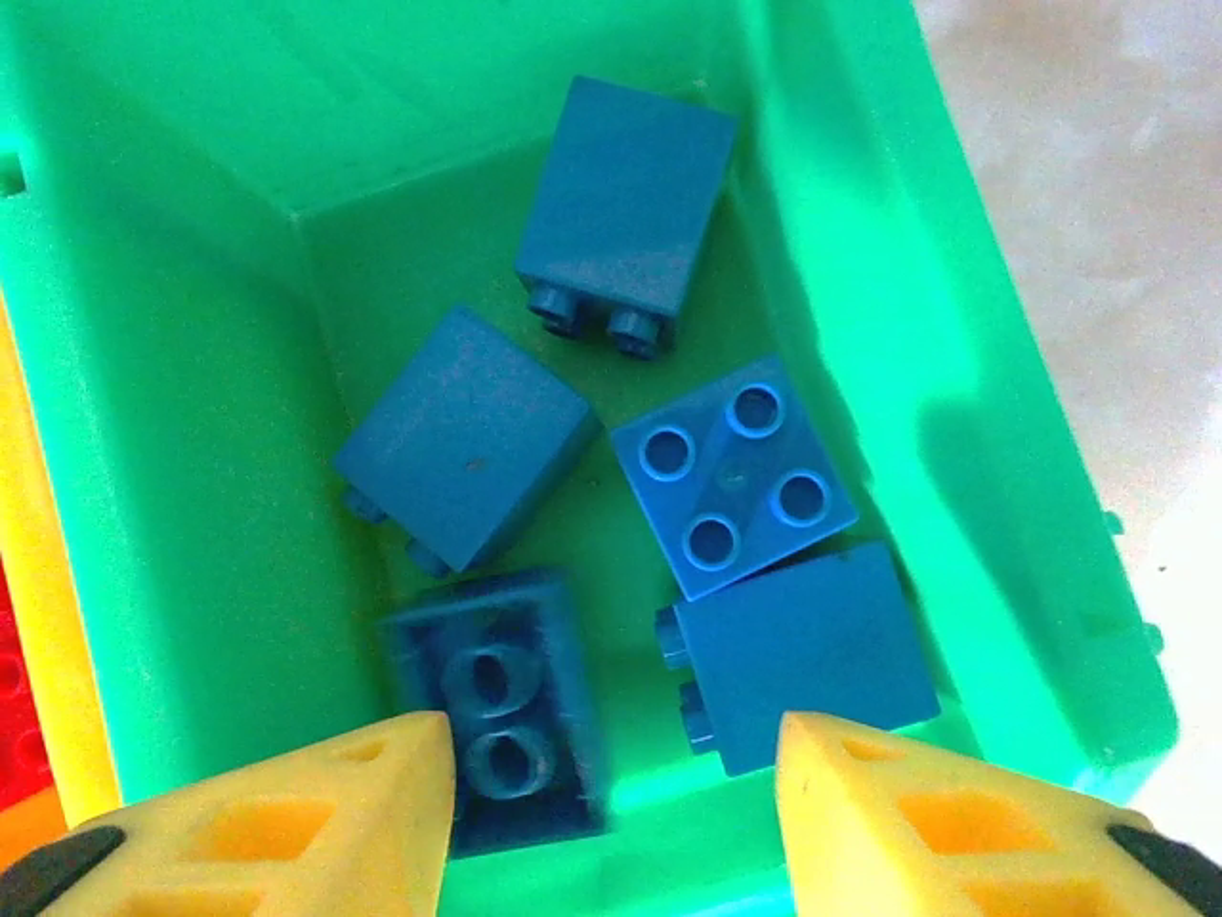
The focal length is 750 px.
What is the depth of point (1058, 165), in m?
0.16
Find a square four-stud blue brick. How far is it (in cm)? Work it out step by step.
Position in the image: (728, 467)
Endpoints: (649, 519), (817, 435)
Apparent span = √((817 − 649)² + (519 − 435)²) = 188 px
Actual span ≈ 3.0 cm
Depth = focal length × actual span ÷ apparent span = 750 × 3.0 ÷ 188 = 12.0 cm
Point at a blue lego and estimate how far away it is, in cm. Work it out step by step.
Position in the image: (634, 170)
Endpoints: (591, 312), (657, 96)
Apparent span = √((657 − 591)² + (312 − 96)²) = 226 px
Actual span ≈ 4.0 cm
Depth = focal length × actual span ÷ apparent span = 750 × 4.0 ÷ 226 = 13.3 cm
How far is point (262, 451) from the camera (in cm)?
12.4
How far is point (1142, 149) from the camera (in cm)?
16.2
